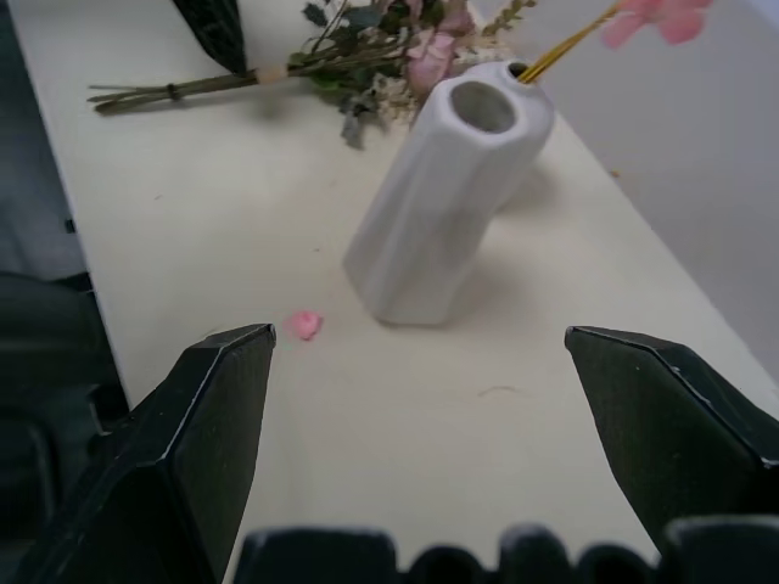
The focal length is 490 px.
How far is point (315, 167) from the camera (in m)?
0.350
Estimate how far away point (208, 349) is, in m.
0.075
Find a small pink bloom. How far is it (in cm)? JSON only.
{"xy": [304, 323], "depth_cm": 29.1}
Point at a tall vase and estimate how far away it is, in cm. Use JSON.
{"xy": [471, 140], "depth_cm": 19.4}
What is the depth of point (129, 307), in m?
0.272
